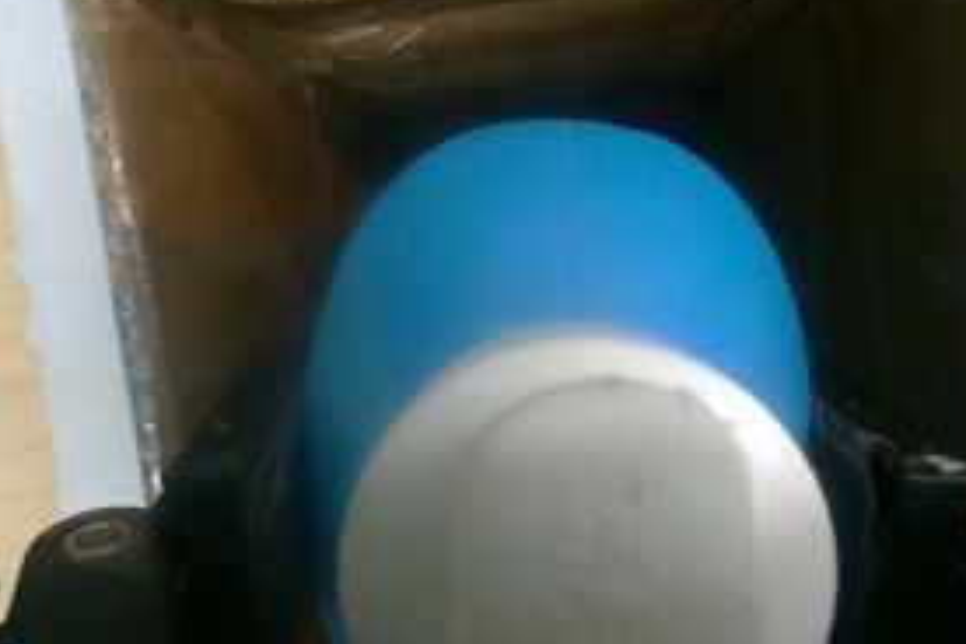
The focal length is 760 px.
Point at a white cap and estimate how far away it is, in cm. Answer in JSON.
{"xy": [589, 540], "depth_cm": 6.0}
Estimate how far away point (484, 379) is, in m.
0.063
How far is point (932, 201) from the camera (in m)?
0.096
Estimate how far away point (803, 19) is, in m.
0.137
